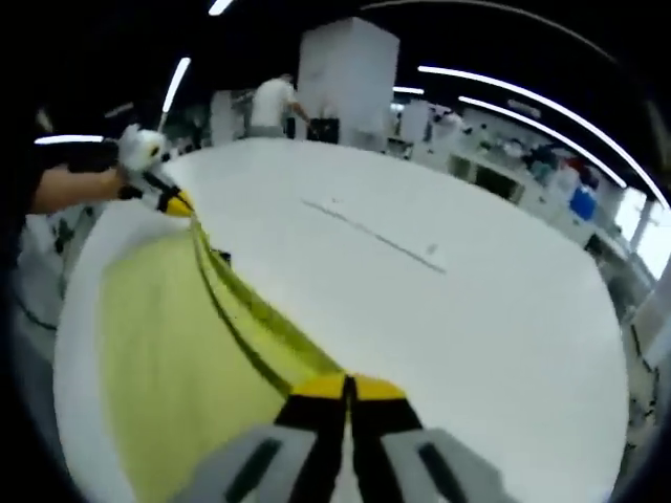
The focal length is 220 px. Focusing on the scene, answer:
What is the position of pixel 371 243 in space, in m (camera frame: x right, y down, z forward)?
(0.038, -0.040, 0.305)

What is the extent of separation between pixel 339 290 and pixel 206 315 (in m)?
0.139

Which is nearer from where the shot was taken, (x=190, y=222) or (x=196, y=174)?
(x=190, y=222)

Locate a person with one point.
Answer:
(274, 101)

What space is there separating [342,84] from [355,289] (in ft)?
9.344

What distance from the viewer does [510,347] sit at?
0.177 meters

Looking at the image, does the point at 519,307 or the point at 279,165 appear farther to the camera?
the point at 279,165

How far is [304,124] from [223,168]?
8.041 ft

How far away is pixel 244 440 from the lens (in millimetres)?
50

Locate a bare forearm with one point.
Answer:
(73, 190)

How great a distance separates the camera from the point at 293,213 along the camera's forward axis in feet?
1.193

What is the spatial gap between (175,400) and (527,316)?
38.5 cm

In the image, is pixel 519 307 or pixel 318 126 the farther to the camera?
pixel 318 126

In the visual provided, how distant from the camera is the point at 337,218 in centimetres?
35.8

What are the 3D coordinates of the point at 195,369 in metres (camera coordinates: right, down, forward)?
(-0.122, 0.079, 0.137)

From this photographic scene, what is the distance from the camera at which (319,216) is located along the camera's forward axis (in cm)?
36.1

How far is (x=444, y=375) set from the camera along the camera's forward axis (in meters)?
0.159

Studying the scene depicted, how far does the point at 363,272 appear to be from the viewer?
25.5cm

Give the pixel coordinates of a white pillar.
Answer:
(346, 79)

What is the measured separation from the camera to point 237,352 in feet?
0.513
